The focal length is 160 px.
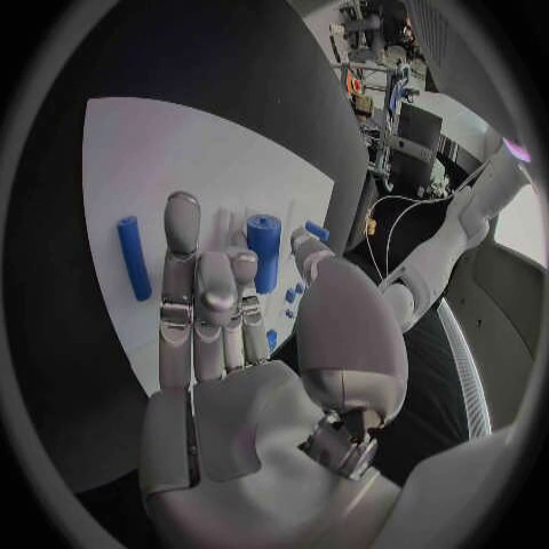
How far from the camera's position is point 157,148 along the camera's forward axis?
0.076 metres

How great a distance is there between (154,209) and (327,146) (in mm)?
281

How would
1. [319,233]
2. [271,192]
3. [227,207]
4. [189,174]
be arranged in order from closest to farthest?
1. [189,174]
2. [227,207]
3. [271,192]
4. [319,233]

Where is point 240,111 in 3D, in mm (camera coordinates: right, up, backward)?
(-27, 118, -109)

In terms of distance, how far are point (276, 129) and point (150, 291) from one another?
184 millimetres

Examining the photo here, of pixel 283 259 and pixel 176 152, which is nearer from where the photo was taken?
pixel 176 152

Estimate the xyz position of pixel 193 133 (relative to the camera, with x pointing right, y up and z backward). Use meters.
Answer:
(-0.059, 0.086, -0.090)

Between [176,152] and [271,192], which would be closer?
[176,152]

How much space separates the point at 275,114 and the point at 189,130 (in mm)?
98

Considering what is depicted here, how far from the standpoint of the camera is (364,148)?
1.270ft

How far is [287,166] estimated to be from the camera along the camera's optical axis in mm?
179

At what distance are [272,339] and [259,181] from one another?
255 mm

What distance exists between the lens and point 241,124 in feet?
0.378

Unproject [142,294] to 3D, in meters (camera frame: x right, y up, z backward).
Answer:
(-0.108, -0.014, -0.102)

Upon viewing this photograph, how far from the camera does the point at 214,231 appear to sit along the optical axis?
141 millimetres

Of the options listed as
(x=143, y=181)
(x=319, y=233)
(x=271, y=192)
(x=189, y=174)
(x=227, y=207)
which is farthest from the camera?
(x=319, y=233)

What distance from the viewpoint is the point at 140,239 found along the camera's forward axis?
9.1 centimetres

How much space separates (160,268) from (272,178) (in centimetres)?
14.2

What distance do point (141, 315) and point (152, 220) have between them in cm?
7.2

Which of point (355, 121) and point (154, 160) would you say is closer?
point (154, 160)

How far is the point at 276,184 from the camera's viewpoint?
0.581 feet

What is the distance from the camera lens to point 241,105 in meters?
0.107

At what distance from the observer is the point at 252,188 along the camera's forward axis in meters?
0.154
